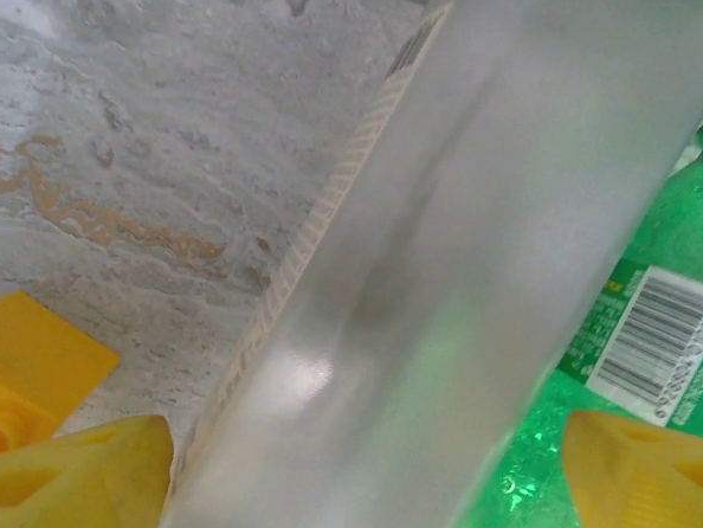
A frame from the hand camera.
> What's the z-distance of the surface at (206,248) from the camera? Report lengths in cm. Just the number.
12.7
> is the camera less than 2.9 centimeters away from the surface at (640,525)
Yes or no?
No.
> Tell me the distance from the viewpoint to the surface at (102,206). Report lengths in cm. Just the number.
12.2
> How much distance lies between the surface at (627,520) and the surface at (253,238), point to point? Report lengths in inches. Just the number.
4.0
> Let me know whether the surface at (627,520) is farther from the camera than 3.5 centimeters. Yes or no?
Yes.
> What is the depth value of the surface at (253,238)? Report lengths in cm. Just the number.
12.9
